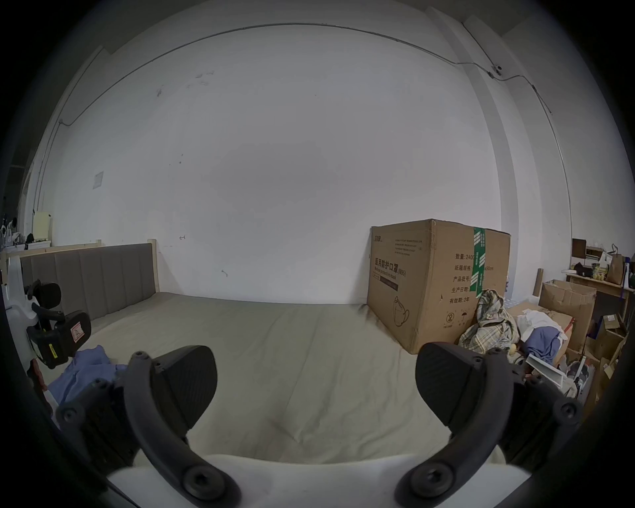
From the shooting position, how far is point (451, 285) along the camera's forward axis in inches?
22.11

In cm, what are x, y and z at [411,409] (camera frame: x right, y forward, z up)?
(23.5, 32.6, -38.8)

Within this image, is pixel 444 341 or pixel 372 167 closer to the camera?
pixel 444 341

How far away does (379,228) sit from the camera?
1.020m

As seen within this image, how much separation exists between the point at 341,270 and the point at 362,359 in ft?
2.085

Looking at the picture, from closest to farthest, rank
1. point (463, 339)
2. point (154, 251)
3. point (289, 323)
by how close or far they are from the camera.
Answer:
point (463, 339) < point (289, 323) < point (154, 251)

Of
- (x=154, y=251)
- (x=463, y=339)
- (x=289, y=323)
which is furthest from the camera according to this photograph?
(x=154, y=251)

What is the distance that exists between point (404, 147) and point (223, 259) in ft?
4.715

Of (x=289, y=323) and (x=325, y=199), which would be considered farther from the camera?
(x=325, y=199)

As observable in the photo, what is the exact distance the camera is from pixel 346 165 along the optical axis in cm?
108.9

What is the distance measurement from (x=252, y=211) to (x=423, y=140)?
131.9 cm

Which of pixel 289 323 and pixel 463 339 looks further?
pixel 289 323

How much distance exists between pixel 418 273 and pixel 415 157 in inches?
37.40

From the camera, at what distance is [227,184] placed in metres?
1.054

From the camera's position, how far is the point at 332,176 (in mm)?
1092

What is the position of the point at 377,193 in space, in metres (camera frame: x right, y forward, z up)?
(0.382, 1.118, 0.390)

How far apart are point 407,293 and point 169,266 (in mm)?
1460

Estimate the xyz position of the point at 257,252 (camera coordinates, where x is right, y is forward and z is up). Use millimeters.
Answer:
(-364, 1106, 15)

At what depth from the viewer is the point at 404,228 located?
2.392ft

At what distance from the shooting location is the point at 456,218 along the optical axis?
1.165 m

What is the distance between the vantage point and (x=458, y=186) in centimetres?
113.5

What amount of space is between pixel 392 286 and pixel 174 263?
4.523ft

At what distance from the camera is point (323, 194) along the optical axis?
1100 mm
